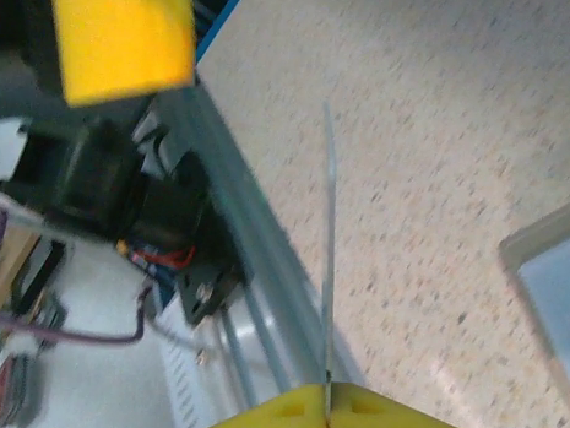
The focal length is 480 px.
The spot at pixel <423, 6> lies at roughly 33.0cm from the camera.
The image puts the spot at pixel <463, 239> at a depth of 24.0cm.
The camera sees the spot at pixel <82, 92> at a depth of 16.3cm.
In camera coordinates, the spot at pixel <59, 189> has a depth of 34.5cm.
